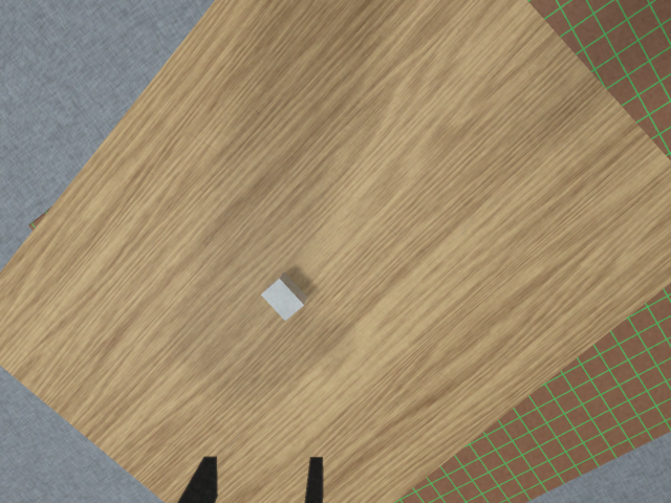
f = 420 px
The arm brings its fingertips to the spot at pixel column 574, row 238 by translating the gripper 223 mm right, 54 mm up and 253 mm forward.
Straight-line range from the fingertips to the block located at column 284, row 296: 253 mm.
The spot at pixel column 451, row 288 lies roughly 292 mm from the fingertips.
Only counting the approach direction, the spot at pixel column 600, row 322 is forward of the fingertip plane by 262 mm.
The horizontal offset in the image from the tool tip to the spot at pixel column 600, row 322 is 255 mm right.
